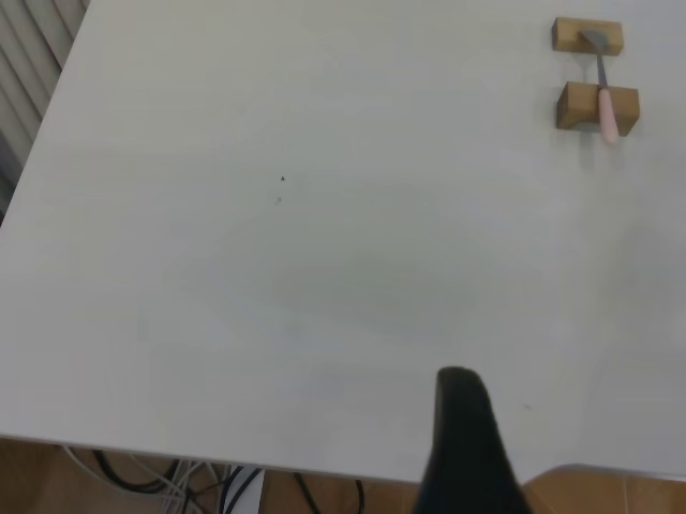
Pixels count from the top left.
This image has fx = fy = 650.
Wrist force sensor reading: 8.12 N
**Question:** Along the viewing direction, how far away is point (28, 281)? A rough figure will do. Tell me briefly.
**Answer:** Depth: 506 mm.

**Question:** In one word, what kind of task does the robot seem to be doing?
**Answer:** Manipulation

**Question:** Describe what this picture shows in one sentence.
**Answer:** A white tabletop seen from above has a small pink-handled utensil resting across two wooden blocks near the top right, with a blurry dark gripper part at the bottom and cables on the floor below.

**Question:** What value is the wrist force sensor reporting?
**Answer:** The wrist force sensor reads 8.12 N.

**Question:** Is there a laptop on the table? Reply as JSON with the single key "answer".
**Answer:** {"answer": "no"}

